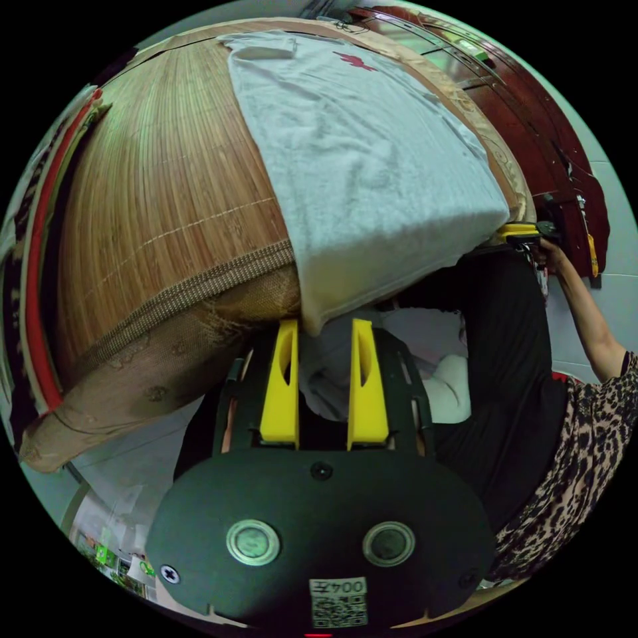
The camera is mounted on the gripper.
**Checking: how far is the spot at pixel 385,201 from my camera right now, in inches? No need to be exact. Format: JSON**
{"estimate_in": 7}

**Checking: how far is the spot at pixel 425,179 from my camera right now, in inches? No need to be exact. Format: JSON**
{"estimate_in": 8}

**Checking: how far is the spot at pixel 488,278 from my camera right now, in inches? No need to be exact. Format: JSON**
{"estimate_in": 16}

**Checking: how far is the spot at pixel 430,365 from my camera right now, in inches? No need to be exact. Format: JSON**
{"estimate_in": 29}

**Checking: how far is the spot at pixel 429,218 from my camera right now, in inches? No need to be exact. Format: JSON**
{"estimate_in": 8}

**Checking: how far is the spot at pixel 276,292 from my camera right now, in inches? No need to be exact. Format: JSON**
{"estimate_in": 7}

